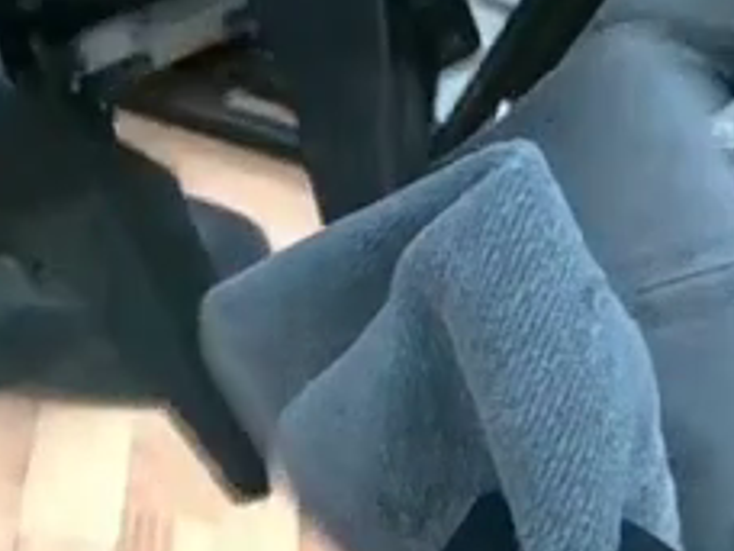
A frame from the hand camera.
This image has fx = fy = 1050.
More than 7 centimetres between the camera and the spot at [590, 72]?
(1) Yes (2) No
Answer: (1) Yes
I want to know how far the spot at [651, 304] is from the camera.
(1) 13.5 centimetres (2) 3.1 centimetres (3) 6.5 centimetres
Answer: (1) 13.5 centimetres
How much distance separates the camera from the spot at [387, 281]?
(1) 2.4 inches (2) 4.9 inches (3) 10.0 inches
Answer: (2) 4.9 inches
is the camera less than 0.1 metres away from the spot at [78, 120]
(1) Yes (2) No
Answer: (2) No
